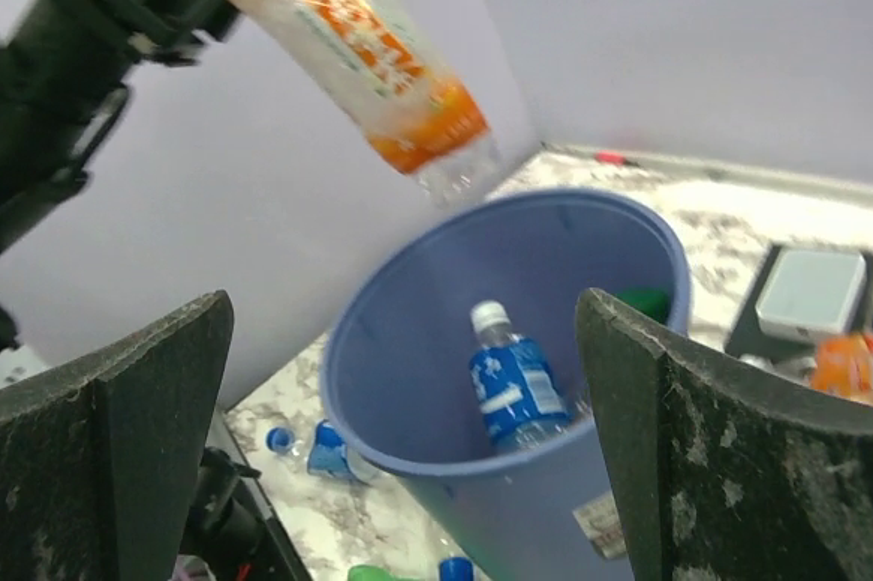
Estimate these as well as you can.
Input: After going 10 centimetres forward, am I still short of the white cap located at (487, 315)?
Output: Yes.
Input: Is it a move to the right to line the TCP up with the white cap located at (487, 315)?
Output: Yes.
